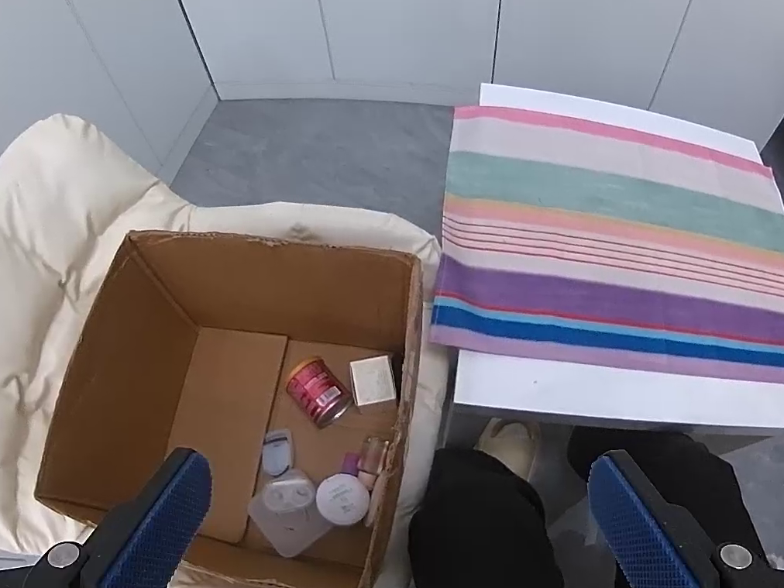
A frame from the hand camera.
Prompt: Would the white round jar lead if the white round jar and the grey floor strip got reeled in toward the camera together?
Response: yes

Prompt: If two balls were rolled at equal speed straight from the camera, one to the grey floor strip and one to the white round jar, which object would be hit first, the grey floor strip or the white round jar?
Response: the white round jar

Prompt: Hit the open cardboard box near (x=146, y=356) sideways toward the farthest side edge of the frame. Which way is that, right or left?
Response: right

